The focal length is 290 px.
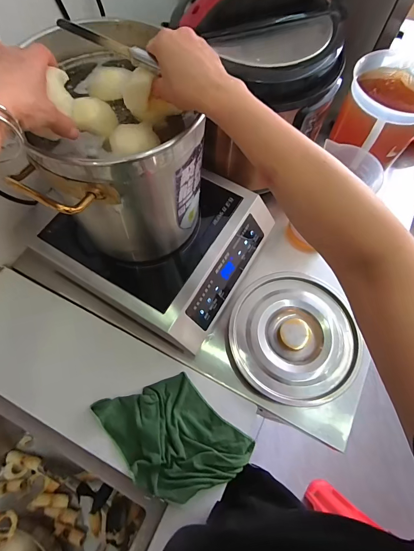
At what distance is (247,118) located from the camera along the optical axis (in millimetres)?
276

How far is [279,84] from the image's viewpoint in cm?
54.1

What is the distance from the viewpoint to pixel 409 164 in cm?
79.0

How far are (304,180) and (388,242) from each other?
0.087 metres

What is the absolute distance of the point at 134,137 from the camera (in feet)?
1.260

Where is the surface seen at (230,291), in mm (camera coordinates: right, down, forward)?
(49, 33, 602)

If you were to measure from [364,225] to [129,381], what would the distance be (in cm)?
56.4

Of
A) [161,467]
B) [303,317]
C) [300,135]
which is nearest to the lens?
[300,135]

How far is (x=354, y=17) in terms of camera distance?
656 mm

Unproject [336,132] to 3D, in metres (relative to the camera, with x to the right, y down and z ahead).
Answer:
(0.302, -0.335, 0.685)

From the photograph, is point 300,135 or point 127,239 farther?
point 127,239

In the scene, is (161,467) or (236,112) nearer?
(236,112)

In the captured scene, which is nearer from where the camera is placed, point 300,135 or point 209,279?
point 300,135

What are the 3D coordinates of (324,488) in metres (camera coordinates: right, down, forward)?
(0.451, 0.816, 1.119)

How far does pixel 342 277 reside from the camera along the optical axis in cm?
28.3

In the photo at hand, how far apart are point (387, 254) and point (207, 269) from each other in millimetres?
357

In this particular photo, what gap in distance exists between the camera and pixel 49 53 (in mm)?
315

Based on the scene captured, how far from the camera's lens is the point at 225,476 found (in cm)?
49.7

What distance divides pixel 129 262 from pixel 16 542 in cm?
57.4

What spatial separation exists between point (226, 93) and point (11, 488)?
0.850 m

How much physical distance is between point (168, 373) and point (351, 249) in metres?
0.514

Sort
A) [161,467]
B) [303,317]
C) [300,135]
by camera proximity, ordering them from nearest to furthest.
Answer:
[300,135] < [161,467] < [303,317]

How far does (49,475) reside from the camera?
2.114ft
